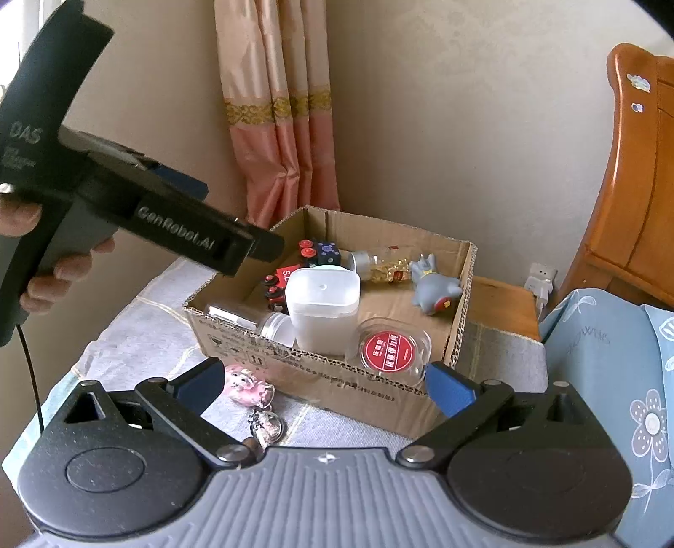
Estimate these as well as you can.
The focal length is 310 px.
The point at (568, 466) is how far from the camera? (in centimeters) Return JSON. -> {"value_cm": 3.9}
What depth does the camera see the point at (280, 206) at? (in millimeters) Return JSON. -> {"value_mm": 746}
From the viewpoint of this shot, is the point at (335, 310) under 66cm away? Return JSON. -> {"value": true}
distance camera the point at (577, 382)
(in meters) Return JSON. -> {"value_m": 0.401}
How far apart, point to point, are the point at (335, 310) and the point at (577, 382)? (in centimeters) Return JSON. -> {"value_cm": 47.6}
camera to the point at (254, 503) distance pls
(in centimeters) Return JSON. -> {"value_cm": 4.0}
